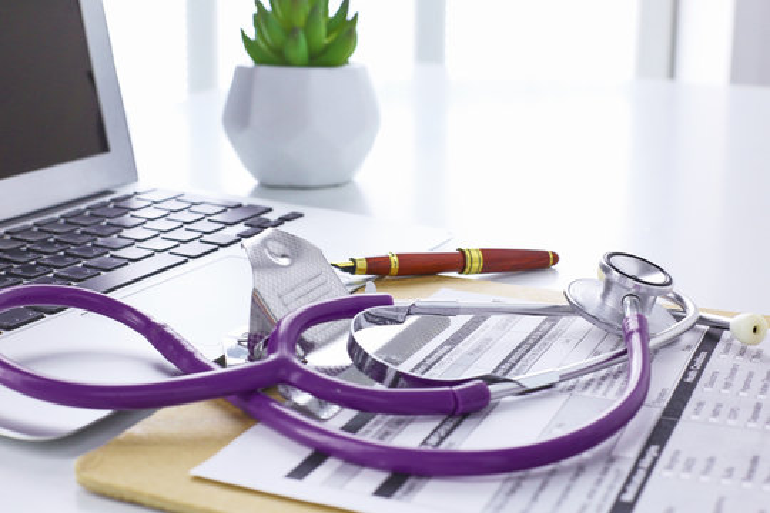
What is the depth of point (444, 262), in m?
1.017
